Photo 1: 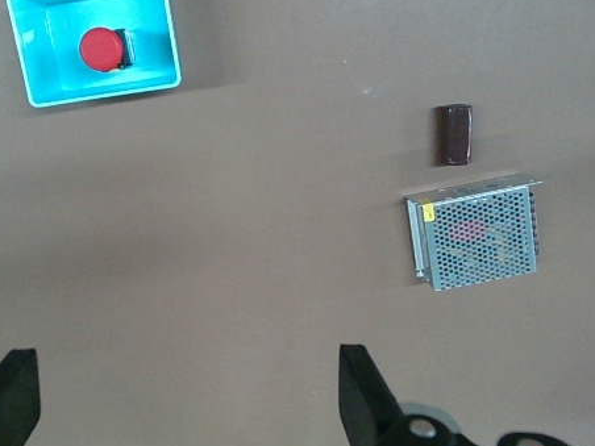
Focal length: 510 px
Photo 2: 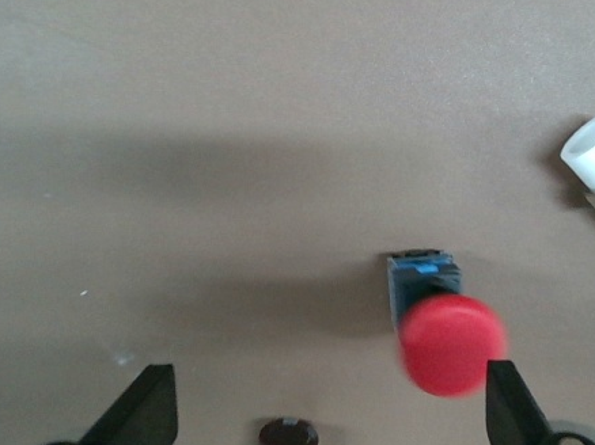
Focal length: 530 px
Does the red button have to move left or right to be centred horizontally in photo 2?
left
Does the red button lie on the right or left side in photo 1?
left
